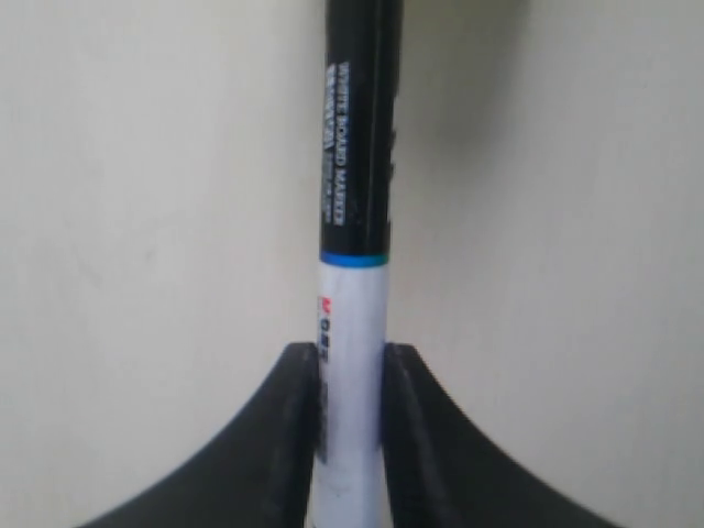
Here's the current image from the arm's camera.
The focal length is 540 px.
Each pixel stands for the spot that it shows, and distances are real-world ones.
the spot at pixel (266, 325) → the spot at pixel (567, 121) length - 4in
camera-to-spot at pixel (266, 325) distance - 6in
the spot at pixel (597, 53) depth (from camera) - 5in
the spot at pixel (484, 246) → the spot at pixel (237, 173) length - 3in
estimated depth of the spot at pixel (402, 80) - 6in
